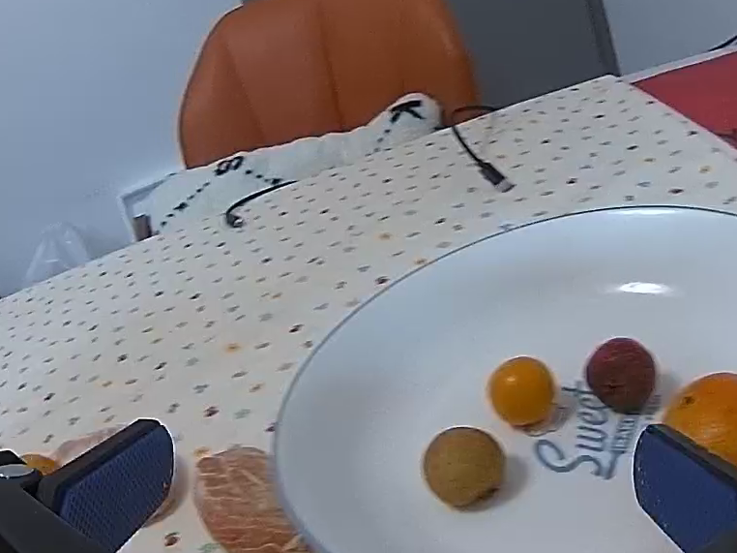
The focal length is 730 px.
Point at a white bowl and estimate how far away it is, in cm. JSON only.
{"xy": [715, 291], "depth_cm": 26.9}
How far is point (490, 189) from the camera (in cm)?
49.4
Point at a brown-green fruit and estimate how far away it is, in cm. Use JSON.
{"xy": [462, 465], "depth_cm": 22.7}
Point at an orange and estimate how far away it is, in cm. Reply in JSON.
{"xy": [725, 413], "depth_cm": 18.3}
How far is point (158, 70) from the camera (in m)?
1.76
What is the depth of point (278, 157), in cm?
101.8
